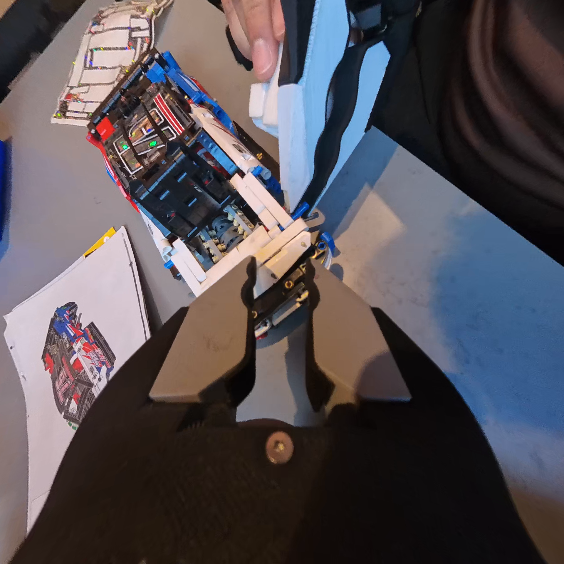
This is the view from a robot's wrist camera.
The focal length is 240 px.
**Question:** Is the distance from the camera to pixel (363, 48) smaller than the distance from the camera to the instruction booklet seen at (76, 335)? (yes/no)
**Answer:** Yes.

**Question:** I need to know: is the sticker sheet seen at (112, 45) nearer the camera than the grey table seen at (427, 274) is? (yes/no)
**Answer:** No.

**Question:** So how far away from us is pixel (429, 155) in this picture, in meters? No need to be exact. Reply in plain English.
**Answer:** About 0.28 m from the camera.

